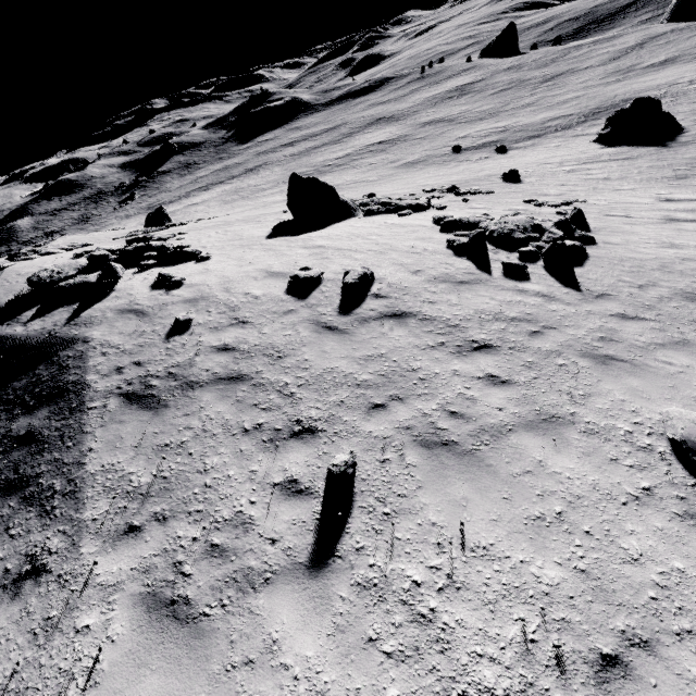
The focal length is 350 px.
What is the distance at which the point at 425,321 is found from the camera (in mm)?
8469

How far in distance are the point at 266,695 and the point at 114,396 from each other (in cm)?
601

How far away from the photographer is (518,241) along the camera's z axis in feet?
39.7

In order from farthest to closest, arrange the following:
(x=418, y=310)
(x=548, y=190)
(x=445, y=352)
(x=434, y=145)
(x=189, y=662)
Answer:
(x=434, y=145), (x=548, y=190), (x=418, y=310), (x=445, y=352), (x=189, y=662)

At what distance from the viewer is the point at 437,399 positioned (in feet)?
20.9

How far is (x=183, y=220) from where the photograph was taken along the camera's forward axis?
43.3m

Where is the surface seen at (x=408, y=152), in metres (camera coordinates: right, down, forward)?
(7.87, -25.45, 45.38)

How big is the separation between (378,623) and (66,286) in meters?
12.9

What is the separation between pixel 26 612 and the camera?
14.4ft

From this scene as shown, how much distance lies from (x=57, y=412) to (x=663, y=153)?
33.5 m

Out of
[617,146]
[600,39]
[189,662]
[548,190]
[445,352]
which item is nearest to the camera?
[189,662]

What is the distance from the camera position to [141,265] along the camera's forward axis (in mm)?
13305

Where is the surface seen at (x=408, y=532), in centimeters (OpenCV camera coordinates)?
(80, 243, 459)

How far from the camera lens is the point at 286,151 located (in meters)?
77.6

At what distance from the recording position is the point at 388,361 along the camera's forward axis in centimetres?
731

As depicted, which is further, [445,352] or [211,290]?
[211,290]

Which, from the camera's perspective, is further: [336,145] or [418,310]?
[336,145]

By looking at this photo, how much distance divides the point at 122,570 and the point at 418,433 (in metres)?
4.57

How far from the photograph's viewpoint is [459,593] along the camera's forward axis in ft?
13.1

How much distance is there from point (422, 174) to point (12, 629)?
3809cm

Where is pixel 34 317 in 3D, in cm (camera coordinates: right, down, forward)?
(-949, -94, 1053)

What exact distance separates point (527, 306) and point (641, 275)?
4.04m

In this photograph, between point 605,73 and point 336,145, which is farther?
point 336,145
